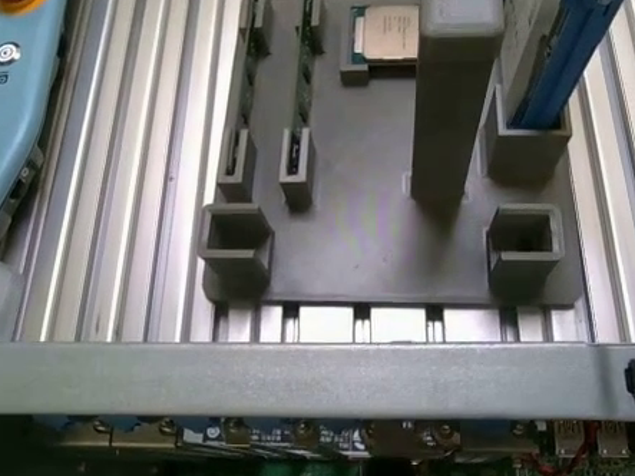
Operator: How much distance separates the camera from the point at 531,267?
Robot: Approx. 27.2 centimeters
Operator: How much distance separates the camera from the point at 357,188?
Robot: Approx. 33.5 centimeters
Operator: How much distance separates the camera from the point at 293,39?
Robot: Approx. 38.3 centimeters
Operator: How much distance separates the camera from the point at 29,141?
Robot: Approx. 34.6 centimeters
